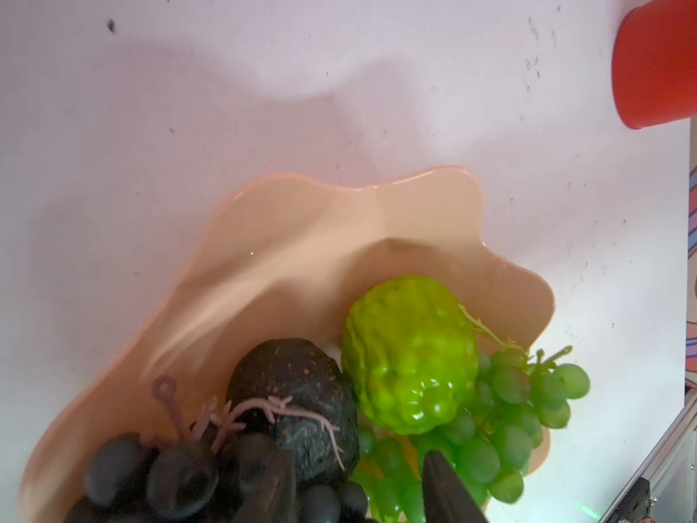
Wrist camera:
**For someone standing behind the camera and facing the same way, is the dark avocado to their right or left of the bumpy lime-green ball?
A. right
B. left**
B

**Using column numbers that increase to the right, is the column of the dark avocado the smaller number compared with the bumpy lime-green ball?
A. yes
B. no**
A

